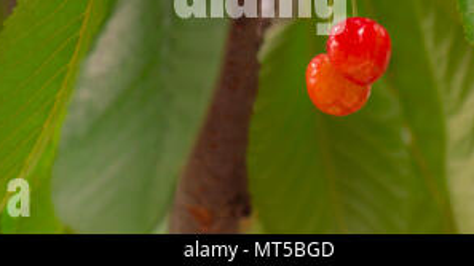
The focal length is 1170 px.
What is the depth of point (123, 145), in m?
0.287
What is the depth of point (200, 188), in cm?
50.5
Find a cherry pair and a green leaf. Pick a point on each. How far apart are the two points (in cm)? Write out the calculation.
Cherry pair: pixel (348, 66), depth ≈ 36.0 cm
Green leaf: pixel (31, 77), depth ≈ 36.1 cm
Offset across the image ≈ 9.8 cm
Depth offset = 36.1 - 36.0 = 0.1 cm
Distance = √(offset across the image² + depth offset²) = √(9.8² + 0.1²) = 9.8 cm
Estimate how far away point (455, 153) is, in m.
0.530
